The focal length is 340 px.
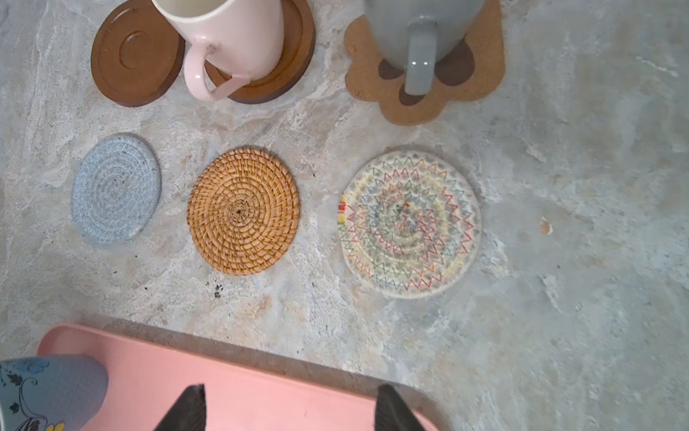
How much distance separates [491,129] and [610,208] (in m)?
0.091

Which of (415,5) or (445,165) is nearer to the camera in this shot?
(415,5)

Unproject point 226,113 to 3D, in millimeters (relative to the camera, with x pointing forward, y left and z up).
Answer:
(310, 116, 91)

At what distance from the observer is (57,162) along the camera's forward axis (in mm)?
325

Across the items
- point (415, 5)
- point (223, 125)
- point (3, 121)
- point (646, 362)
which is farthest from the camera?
point (3, 121)

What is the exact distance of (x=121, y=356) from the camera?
0.952 feet

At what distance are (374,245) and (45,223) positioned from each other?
35.1 cm

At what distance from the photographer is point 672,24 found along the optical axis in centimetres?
28.4

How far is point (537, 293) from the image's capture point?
0.887 feet

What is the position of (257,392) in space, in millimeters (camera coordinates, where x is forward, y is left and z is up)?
(275, 74, -138)

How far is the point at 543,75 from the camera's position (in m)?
0.288

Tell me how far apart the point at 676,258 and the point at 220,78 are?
0.363m

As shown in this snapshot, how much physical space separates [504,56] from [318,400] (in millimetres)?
291

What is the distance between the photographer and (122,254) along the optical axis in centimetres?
30.5

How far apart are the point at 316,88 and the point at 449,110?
0.113 meters

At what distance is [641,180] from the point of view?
0.274m

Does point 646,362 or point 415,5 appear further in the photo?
point 646,362

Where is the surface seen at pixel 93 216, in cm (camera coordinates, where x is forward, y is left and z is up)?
(30.6, 25.8, -0.1)

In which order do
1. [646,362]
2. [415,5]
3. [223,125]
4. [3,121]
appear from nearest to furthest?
[415,5] → [646,362] → [223,125] → [3,121]

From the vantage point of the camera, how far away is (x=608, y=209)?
0.273m

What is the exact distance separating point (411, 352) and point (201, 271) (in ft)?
0.618

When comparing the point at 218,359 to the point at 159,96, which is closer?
the point at 218,359

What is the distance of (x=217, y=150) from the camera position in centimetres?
30.7
